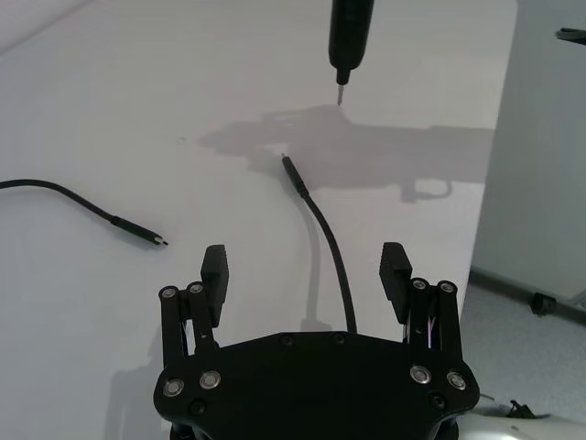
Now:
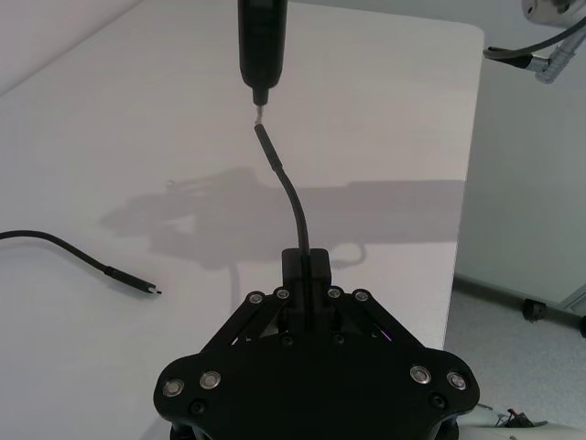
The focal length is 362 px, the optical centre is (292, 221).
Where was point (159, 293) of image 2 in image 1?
[166, 244]
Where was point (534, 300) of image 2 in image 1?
[544, 294]
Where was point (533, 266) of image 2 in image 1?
[545, 259]
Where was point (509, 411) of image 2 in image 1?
[512, 402]
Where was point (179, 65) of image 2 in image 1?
[195, 27]
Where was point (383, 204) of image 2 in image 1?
[401, 170]
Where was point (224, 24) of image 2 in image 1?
out of view
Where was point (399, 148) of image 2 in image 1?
[421, 116]
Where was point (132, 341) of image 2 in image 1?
[135, 290]
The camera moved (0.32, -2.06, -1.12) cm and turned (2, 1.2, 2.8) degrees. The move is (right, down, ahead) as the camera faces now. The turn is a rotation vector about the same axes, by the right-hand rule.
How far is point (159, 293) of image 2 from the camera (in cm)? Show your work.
Match in image 1: (166, 244)
Lens distortion: small
Without the rotation = (166, 244) rotated by (-2, -1.2, -2.8) degrees = (159, 263)
Disparity in y = 263 − 293 = -30 px
Pixels from centre = 263 − 221 = 42 px
Depth = (focal length × move down − pixels from centre × move ahead) ÷ disparity = (362 × (-2.06) − 42 × (-1.12)) ÷ (-30) = (-745.72 − (-47.04)) ÷ (-30) = -698.68 ÷ (-30) = 23.3 cm
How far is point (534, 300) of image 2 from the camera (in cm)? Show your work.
Match in image 1: (544, 294)
Lens distortion: small
Without the rotation = (544, 294) rotated by (-2, -1.2, -2.8) degrees = (538, 294)
Disparity in y = 294 − 300 = -6 px, too small to triangulate
Depth ≈ 108.2 cm
